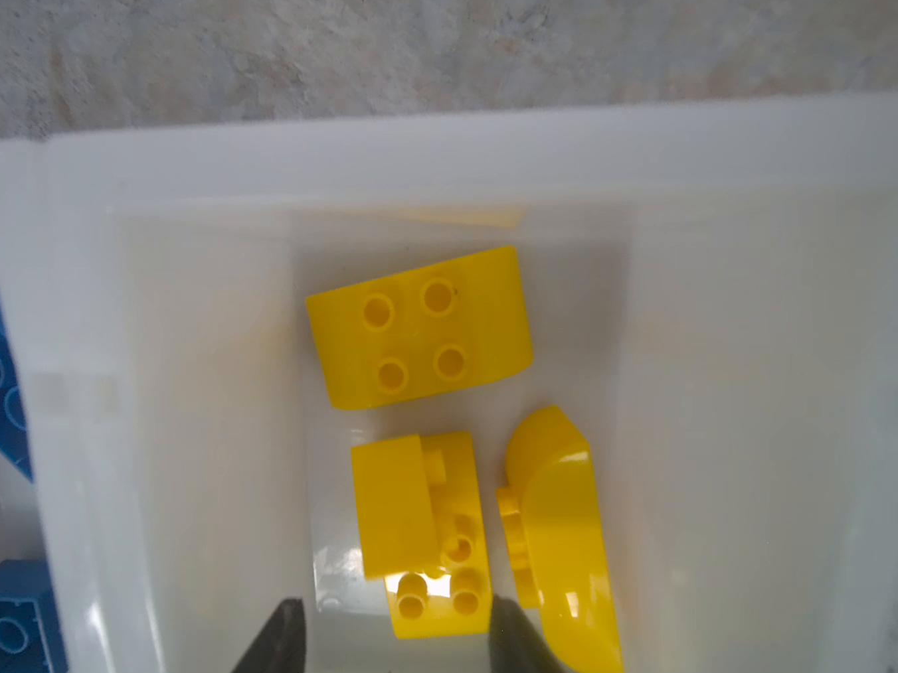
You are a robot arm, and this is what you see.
Is the yellow lego at (419,512) within 2 centimeters of the gripper's line of approach? Yes or no?
Answer: yes
Tell me the gap between the fingertips and the small yellow plastic brick at (424,332).
Answer: 6 centimeters
For this image, determine the depth of the blue lego at (7,611).
Answer: 15 centimeters
